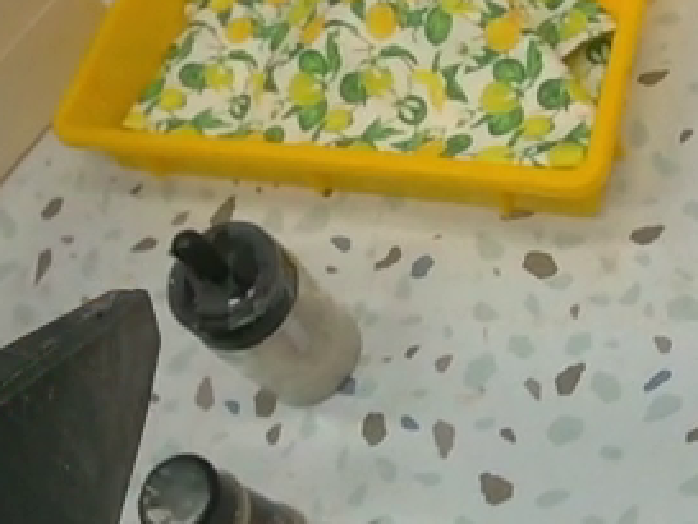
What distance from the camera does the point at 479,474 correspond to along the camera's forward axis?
1.734 ft

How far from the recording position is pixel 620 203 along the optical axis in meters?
0.565

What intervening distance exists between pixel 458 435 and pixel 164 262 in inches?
9.37

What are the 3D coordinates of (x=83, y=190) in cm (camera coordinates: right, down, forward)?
(-18.6, -5.2, 72.7)

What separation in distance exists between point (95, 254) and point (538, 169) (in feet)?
1.057

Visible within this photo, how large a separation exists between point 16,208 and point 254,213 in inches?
7.67

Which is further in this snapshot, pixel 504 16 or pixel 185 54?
pixel 185 54

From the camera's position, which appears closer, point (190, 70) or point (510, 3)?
point (510, 3)

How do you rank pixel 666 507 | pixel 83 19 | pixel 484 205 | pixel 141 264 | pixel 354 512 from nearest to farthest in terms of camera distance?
pixel 666 507 < pixel 354 512 < pixel 484 205 < pixel 141 264 < pixel 83 19

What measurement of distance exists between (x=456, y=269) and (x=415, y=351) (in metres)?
0.054

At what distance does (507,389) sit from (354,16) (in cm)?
25.4

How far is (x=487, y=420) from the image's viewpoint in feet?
1.770

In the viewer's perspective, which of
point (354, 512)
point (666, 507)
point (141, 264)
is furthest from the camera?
point (141, 264)

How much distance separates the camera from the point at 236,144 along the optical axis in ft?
2.007

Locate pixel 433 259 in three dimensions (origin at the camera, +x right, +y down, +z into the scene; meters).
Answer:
(0.051, -0.002, 0.595)

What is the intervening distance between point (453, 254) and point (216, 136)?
191mm

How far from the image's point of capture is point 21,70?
726mm

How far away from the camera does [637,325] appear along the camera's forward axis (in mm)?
530

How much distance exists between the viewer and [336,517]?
549mm

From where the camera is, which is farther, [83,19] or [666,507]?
[83,19]

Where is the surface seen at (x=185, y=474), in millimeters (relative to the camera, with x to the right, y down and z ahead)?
(-73, 95, 472)

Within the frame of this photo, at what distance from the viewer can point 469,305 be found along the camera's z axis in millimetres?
573

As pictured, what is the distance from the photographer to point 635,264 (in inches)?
21.49
